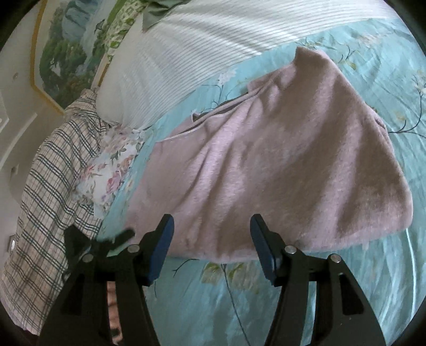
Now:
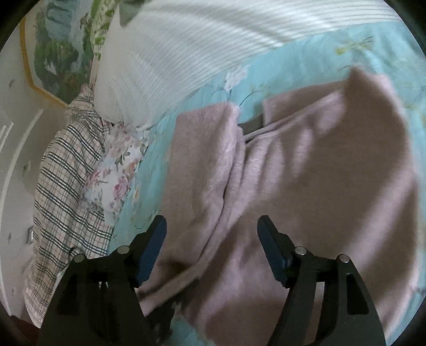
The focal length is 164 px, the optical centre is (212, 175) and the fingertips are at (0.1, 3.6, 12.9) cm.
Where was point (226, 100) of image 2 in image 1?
[219, 93]
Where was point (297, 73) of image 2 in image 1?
[271, 67]
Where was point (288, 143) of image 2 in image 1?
[263, 99]
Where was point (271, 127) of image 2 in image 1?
[252, 93]
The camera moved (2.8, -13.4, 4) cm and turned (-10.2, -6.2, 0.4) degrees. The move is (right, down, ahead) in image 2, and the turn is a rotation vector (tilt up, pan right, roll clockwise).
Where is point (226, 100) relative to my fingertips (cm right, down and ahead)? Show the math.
Same point in image 1: (219, 93)
Lens distortion: too large to triangulate
Depth ≈ 29.0 cm
Right of the camera ≈ 2.9 cm
Down from the camera ≈ -14.5 cm
Offset = (right, down, depth) - fingertips = (2.9, -14.5, 29.0) - (0.1, 3.6, 12.9) = (2.8, -18.1, 16.1) cm
Between the fingers? no
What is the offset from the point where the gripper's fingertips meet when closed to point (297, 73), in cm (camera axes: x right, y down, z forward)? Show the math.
Same point in image 1: (271, 67)
Lens distortion: too large to triangulate
Depth ≈ 18.4 cm
Right of the camera ≈ 12.8 cm
Down from the camera ≈ -15.4 cm
Offset = (right, down, depth) - fingertips = (12.8, -15.4, 18.4) - (0.1, 3.6, 12.9) = (12.7, -19.0, 5.5) cm
Between the fingers? no
